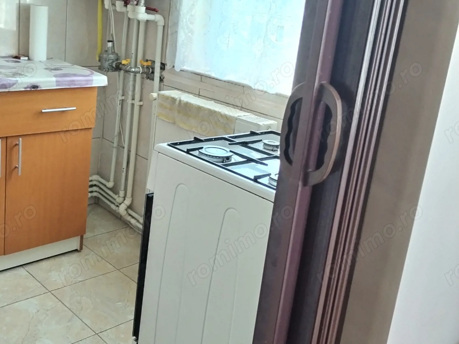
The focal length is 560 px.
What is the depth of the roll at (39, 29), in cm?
262.7
